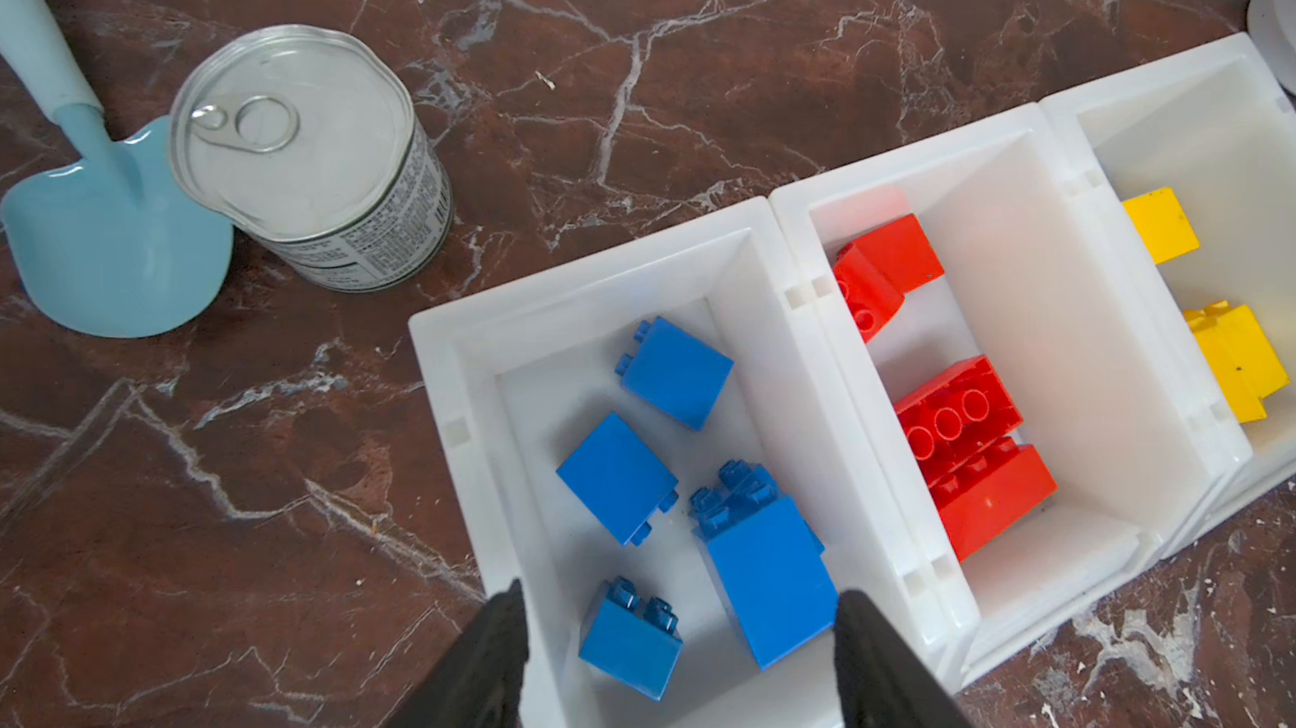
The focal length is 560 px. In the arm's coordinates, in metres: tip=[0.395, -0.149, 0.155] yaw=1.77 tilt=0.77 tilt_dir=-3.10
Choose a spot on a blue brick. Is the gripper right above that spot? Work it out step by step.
Blue brick: at (630, 646)
Spot straight below the gripper: (624, 548)
Offset right in the image ≈ 0.001 m
Offset up in the image ≈ -0.029 m
Image right, in the arm's axes = (cos(yaw), sin(yaw)) = (cos(1.77), sin(1.77)) = (-0.198, 0.980)
Image up, in the arm's axes = (-sin(yaw), cos(yaw)) = (-0.980, -0.198)
Move = offset right · image right + offset up · image up = 0.001 · (-0.198, 0.980) + (-0.029) · (-0.980, -0.198) = (0.028, 0.007) m
Target = tip + move = (0.395, -0.149) + (0.028, 0.007) = (0.423, -0.142) m
Length of the move = √(0.028² + 0.007²) = 0.029 m
Lined up (within 0.02 m)? 0.029 ≥ 0.02, so no
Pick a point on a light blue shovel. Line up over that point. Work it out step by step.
Light blue shovel: at (119, 249)
Spot straight below the gripper: (624, 548)
Offset right in the image ≈ -0.205 m
Offset up in the image ≈ 0.107 m
Image right, in the arm's axes = (cos(yaw), sin(yaw)) = (cos(1.77), sin(1.77)) = (-0.198, 0.980)
Image up, in the arm's axes = (-sin(yaw), cos(yaw)) = (-0.980, -0.198)
Move = offset right · image right + offset up · image up = -0.205 · (-0.198, 0.980) + 0.107 · (-0.980, -0.198) = (-0.064, -0.222) m
Target = tip + move = (0.395, -0.149) + (-0.064, -0.222) = (0.331, -0.371) m
Length of the move = √((-0.064)² + (-0.222)²) = 0.231 m
Lined up already (within 0.02 m)? 0.231 ≥ 0.02, so no
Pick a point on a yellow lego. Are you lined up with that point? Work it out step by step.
Yellow lego: at (1157, 214)
Spot straight below the gripper: (624, 548)
Offset right in the image ≈ 0.256 m
Offset up in the image ≈ 0.139 m
Image right, in the arm's axes = (cos(yaw), sin(yaw)) = (cos(1.77), sin(1.77)) = (-0.198, 0.980)
Image up, in the arm's axes = (-sin(yaw), cos(yaw)) = (-0.980, -0.198)
Move = offset right · image right + offset up · image up = 0.256 · (-0.198, 0.980) + 0.139 · (-0.980, -0.198) = (-0.187, 0.223) m
Target = tip + move = (0.395, -0.149) + (-0.187, 0.223) = (0.208, 0.074) m
Length of the move = √((-0.187)² + 0.223²) = 0.291 m
Lined up (within 0.02 m)? 0.291 ≥ 0.02, so no
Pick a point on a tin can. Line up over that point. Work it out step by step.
Tin can: at (301, 149)
Spot straight below the gripper: (624, 548)
Offset right in the image ≈ -0.118 m
Offset up in the image ≈ 0.126 m
Image right, in the arm's axes = (cos(yaw), sin(yaw)) = (cos(1.77), sin(1.77)) = (-0.198, 0.980)
Image up, in the arm's axes = (-sin(yaw), cos(yaw)) = (-0.980, -0.198)
Move = offset right · image right + offset up · image up = -0.118 · (-0.198, 0.980) + 0.126 · (-0.980, -0.198) = (-0.100, -0.141) m
Target = tip + move = (0.395, -0.149) + (-0.100, -0.141) = (0.295, -0.290) m
Length of the move = √((-0.100)² + (-0.141)²) = 0.173 m
Lined up already (within 0.02 m)? 0.173 ≥ 0.02, so no
